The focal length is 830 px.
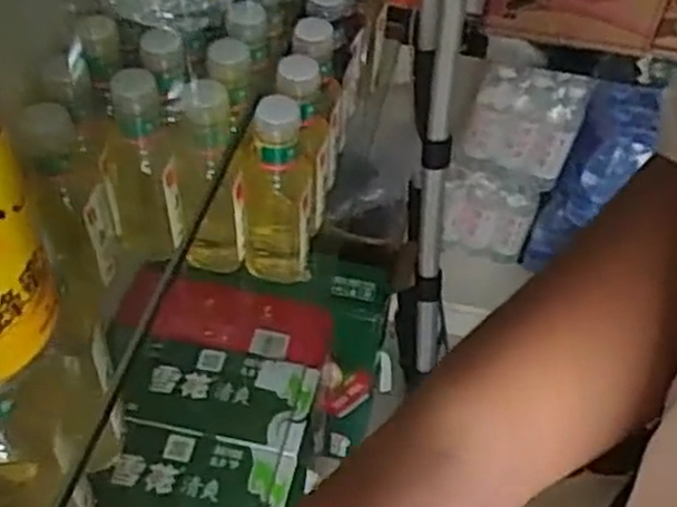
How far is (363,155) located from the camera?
1.140 metres

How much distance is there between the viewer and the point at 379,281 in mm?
1122

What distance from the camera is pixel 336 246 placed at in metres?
1.108

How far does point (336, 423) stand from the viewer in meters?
1.344

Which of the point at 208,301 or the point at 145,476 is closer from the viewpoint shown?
the point at 145,476

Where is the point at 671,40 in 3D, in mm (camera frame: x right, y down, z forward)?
(458, -292, 1138)

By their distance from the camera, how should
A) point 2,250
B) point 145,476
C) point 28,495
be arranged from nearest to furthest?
point 2,250 < point 28,495 < point 145,476

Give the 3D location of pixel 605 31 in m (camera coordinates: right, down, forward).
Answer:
(0.369, -0.307, 1.148)

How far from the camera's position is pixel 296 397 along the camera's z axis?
98.3 cm

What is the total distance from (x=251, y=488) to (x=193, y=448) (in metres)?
0.082

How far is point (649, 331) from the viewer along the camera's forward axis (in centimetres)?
29.8

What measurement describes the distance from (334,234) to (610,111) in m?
0.690

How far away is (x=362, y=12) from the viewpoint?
97.3 centimetres

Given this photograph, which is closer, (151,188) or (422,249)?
(151,188)

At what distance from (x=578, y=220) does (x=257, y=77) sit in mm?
909

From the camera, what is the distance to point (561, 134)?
1459 mm

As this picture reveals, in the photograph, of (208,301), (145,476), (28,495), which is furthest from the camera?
(208,301)

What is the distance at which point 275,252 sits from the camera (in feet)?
2.860

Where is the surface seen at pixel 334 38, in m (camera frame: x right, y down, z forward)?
(-0.004, -0.220, 0.853)

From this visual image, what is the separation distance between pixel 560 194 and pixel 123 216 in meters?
1.003

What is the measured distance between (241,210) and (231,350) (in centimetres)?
27.6

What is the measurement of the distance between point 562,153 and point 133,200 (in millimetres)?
912

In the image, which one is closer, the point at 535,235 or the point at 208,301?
the point at 208,301
